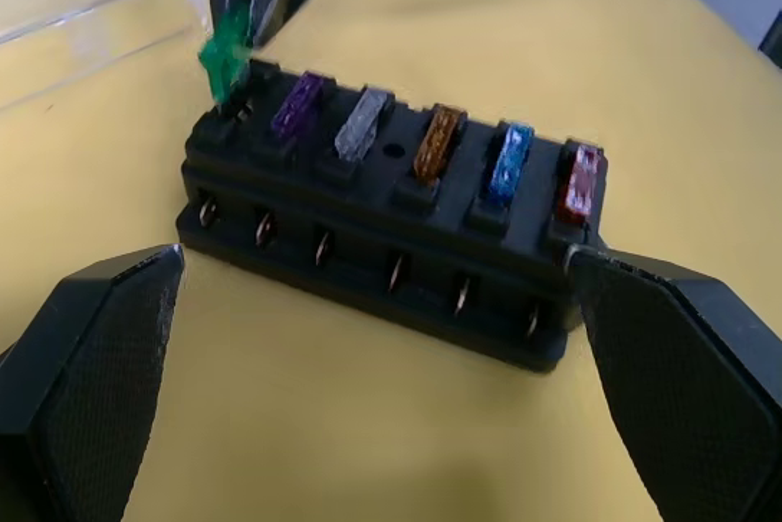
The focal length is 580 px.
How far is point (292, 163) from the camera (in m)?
0.130
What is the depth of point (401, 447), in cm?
11.9
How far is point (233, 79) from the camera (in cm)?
13.1
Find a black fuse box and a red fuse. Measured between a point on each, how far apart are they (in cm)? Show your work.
Black fuse box: at (426, 256), depth ≈ 12.3 cm
Red fuse: at (575, 202), depth ≈ 11.8 cm
Offset across the image ≈ 3.2 cm
Depth offset = 12.3 - 11.8 = 0.5 cm
Straight-line distance = √(offset across the image² + depth offset²) = √(3.2² + 0.5²) = 3.2 cm
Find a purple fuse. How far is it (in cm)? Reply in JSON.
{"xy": [295, 118], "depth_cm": 13.2}
